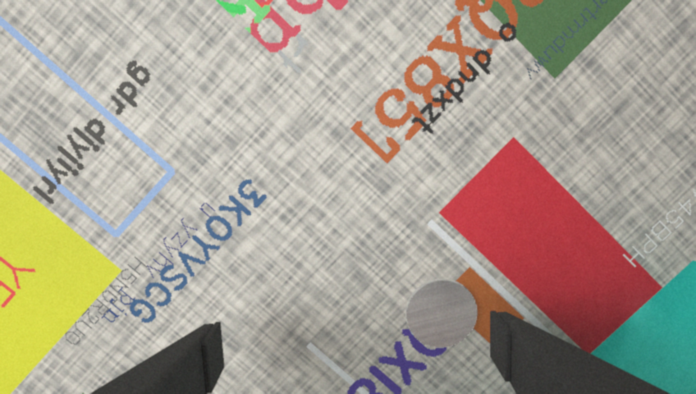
Question: Say how far the coin at (441, 313) is from pixel (44, 171).
Answer: 0.144 m

Question: How far back from the lens is the coin at (441, 313)?
Answer: 0.168 m

Question: Camera-to-pixel (409, 302) range?
Answer: 0.167 m

